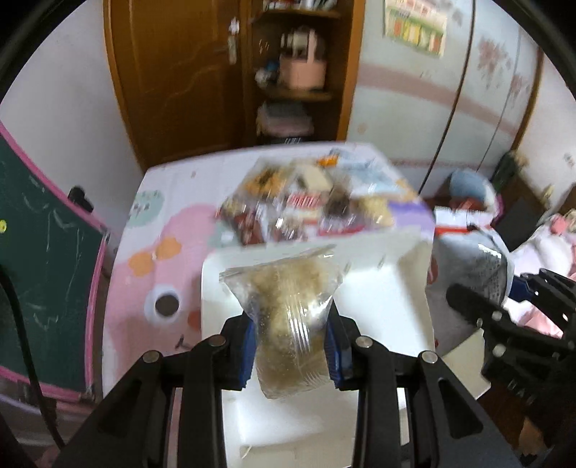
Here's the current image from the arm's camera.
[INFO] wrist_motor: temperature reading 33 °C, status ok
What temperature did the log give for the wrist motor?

The log gave a wrist motor temperature of 33 °C.

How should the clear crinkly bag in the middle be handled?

Grip it gently and avoid tearing it

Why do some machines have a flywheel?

A flywheel stores spinning energy and helps keep the machine's speed steady.

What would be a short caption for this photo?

Clear plastic bag held over a white bin

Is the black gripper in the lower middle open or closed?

It is partly closed, with its fingers around a clear plastic bag.

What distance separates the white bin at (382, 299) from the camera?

about 27.8cm

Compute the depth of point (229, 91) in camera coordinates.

about 114.4cm

